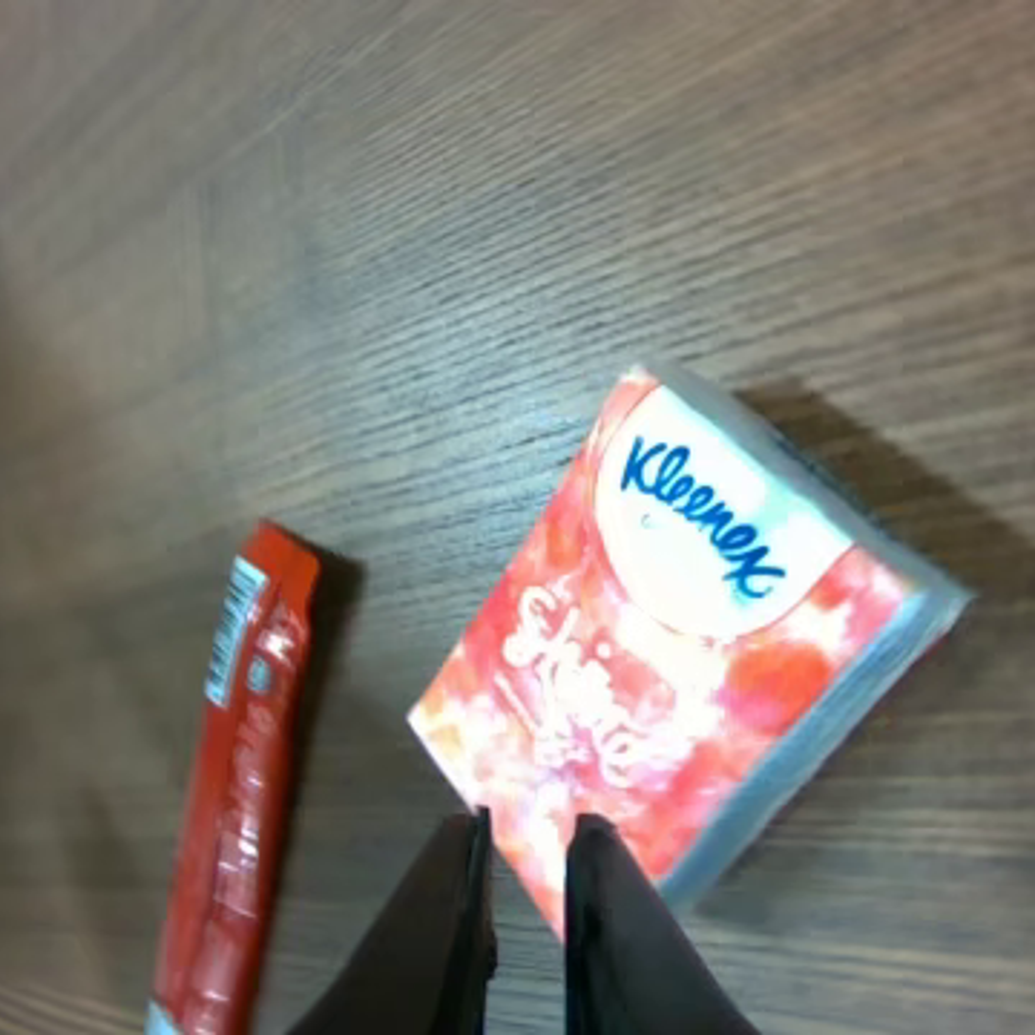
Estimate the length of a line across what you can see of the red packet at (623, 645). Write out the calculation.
Actual size ≈ 5.3 cm
Edges: (516, 555), (795, 790)
Size in pixels = √((795 - 516)² + (790 - 555)²) = 365 px
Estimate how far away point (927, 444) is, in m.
0.135
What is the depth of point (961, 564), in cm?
13.1
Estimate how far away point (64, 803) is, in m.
0.281
